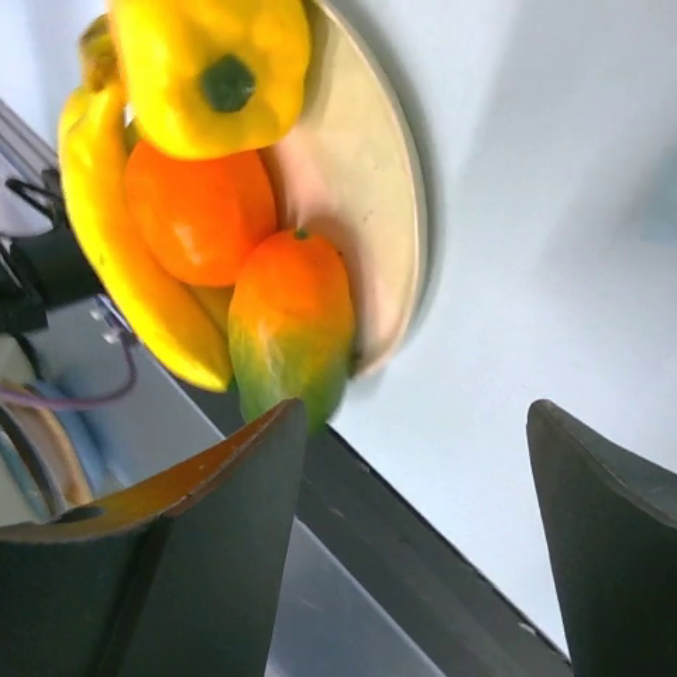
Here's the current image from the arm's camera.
hand lateral shift for the cream plate near (344, 169): 3 cm left
